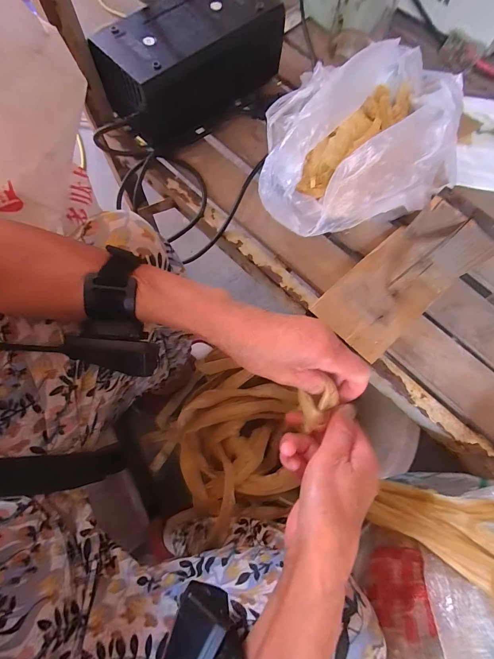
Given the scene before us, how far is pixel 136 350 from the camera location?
0.823ft

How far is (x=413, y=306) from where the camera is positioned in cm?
32.9

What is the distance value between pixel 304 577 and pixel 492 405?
266 millimetres

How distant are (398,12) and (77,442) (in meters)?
0.73

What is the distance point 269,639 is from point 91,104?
552mm

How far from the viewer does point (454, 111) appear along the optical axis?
0.30 m

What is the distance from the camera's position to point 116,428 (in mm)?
644

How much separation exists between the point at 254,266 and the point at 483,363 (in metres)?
0.27

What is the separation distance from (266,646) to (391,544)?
157 millimetres

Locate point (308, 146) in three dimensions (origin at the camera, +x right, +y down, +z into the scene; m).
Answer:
(0.069, -0.204, 0.349)

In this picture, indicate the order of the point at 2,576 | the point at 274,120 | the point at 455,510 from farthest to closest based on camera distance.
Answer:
the point at 274,120, the point at 455,510, the point at 2,576

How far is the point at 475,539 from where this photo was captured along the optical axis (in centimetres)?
25.1

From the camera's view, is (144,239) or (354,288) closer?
(144,239)

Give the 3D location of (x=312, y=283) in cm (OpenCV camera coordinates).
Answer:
(7.4, -5.2, 35.2)

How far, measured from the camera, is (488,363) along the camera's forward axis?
33.6 cm

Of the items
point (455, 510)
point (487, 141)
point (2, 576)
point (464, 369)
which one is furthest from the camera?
point (487, 141)

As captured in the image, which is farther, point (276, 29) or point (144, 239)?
point (276, 29)

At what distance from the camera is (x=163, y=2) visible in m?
0.35

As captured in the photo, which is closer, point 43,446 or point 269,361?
point 269,361

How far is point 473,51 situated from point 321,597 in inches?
26.02

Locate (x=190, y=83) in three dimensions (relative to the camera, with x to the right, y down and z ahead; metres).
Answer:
(-0.067, -0.290, 0.369)

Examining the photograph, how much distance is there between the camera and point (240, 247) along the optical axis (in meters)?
0.37

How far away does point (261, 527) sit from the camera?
1.058 ft
